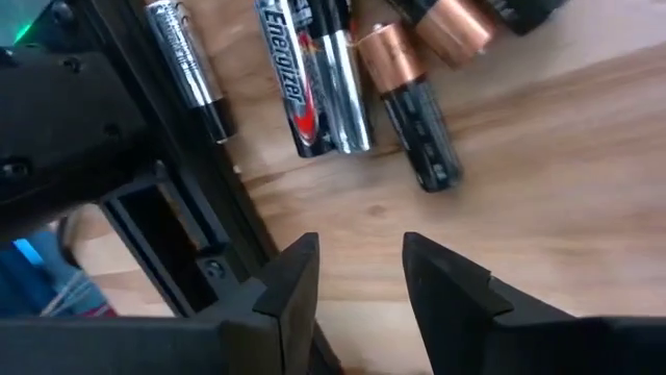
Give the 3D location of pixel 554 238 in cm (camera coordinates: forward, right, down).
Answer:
(10.5, 6.9, 1.5)

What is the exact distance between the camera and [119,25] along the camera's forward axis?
109 millimetres

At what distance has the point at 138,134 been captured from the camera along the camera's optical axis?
107 mm

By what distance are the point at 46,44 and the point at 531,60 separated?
0.513 feet

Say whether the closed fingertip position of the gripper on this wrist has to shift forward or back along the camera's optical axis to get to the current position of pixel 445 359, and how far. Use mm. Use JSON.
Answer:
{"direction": "back", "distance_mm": 33}

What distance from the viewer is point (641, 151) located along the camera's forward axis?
0.086 m

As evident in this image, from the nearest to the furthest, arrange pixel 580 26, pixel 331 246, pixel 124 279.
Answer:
pixel 580 26, pixel 331 246, pixel 124 279

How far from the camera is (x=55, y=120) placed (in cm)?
8.9

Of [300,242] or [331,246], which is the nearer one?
[300,242]

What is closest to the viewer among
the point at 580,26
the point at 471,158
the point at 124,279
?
the point at 580,26

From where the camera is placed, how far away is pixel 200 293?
16.9cm

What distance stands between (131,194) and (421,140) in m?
0.105

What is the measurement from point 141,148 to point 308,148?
5.6 centimetres

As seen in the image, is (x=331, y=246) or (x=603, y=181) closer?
(x=603, y=181)

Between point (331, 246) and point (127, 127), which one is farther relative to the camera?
point (331, 246)

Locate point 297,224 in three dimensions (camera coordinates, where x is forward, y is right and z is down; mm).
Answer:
(146, -16, 15)

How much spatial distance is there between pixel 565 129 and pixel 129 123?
0.418 ft

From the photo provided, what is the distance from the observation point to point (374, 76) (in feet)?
0.311

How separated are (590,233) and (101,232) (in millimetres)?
251

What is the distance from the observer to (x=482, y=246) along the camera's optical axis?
0.382 feet

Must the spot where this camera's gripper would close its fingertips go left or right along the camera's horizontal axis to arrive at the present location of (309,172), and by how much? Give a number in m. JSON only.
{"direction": "left", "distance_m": 0.020}

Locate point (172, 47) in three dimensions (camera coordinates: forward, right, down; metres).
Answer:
(0.112, -0.055, -0.048)

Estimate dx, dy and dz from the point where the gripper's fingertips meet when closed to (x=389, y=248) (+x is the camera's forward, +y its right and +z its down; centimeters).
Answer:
(2.3, 1.1, 0.4)

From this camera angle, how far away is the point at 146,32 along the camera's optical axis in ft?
0.373

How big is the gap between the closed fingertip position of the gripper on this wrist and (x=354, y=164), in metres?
0.031

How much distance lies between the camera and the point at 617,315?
0.110m

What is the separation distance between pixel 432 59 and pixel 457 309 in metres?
0.066
